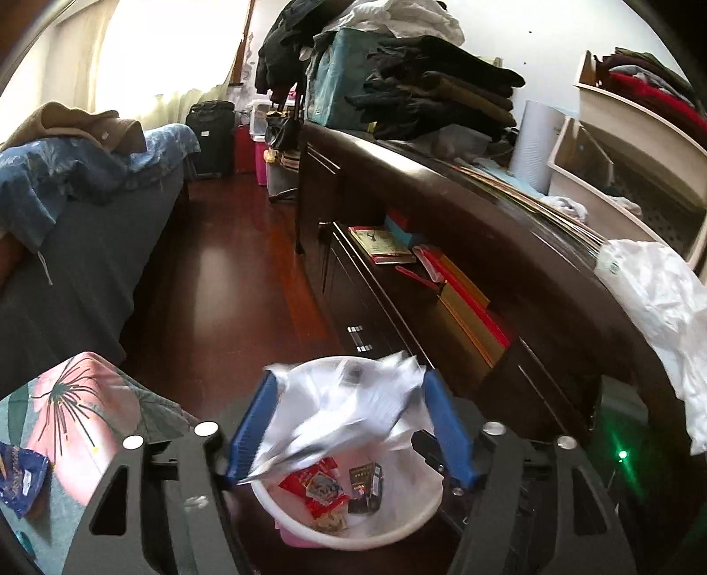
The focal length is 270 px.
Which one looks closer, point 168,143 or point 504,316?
point 504,316

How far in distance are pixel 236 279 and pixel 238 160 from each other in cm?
166.5

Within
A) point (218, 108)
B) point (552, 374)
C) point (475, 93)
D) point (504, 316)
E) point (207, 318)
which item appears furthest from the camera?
point (218, 108)

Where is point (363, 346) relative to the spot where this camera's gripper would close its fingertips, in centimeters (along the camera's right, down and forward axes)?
(3.3, 7.1, 52.5)

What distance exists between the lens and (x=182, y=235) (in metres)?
1.301

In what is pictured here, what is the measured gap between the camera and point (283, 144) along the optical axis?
126.7cm

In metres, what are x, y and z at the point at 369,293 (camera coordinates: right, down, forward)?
(0.044, -0.022, 0.594)

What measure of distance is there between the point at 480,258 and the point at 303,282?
930mm

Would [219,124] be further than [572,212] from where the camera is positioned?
Yes

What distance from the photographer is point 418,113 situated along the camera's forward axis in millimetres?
351

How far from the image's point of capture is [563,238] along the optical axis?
9.14 inches

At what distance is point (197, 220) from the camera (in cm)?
145.0

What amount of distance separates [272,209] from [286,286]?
32.53 inches

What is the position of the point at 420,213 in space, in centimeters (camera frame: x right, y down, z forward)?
(10.8, -13.5, 38.3)

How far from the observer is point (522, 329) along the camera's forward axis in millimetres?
245

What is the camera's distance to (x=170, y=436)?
0.798ft

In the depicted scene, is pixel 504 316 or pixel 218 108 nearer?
pixel 504 316

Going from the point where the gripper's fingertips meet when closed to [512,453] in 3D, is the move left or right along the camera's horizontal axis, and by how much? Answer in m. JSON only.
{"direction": "right", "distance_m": 0.048}

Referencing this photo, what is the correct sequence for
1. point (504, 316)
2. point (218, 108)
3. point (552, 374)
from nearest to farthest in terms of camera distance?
1. point (552, 374)
2. point (504, 316)
3. point (218, 108)

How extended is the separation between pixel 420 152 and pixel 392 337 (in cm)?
37.1

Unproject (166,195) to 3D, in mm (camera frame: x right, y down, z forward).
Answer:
(-902, -533, 1035)

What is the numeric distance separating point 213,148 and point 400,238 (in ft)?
6.984

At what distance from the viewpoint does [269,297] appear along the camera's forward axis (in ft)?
3.450

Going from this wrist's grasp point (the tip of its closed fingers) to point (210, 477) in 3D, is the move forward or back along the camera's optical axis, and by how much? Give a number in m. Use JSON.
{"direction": "back", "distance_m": 0.078}

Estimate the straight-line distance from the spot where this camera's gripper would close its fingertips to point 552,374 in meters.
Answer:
0.224

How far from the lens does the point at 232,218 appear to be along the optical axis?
151.3cm

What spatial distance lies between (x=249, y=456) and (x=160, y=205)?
4.280 feet
